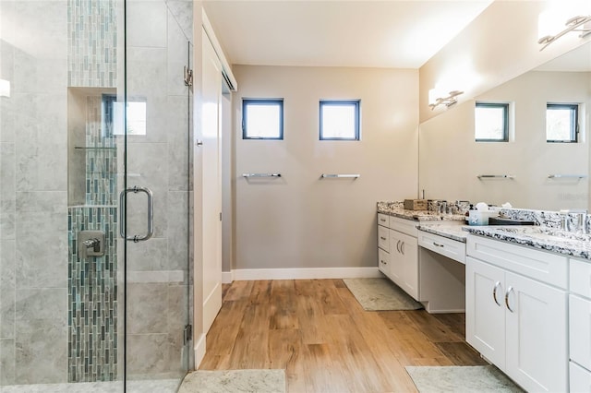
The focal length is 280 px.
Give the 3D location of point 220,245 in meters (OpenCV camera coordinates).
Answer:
(-0.73, 0.48, 2.76)

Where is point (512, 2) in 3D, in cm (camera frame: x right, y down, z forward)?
(175, -157, 229)

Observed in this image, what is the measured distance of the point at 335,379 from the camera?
169cm

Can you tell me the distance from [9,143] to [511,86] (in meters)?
3.34

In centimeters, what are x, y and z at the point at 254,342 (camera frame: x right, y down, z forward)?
(-30, 108, 211)

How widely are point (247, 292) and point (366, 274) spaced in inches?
59.5

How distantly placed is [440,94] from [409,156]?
806mm

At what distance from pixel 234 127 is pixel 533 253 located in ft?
10.1

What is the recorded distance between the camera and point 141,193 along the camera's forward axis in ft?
5.10

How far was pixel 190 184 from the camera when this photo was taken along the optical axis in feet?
5.91

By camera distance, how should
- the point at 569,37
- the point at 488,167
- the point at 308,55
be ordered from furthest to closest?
the point at 308,55, the point at 488,167, the point at 569,37

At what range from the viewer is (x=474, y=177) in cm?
264

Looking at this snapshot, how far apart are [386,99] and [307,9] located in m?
1.60

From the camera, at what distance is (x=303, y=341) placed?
212cm

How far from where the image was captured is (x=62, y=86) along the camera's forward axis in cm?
159

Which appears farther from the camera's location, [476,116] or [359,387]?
[476,116]

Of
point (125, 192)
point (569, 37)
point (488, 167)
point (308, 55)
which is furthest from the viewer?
point (308, 55)

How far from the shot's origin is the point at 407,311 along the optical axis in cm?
265

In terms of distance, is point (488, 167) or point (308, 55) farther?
point (308, 55)

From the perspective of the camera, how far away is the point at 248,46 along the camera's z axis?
123 inches

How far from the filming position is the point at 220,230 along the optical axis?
2768mm

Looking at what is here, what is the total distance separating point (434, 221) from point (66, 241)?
274cm
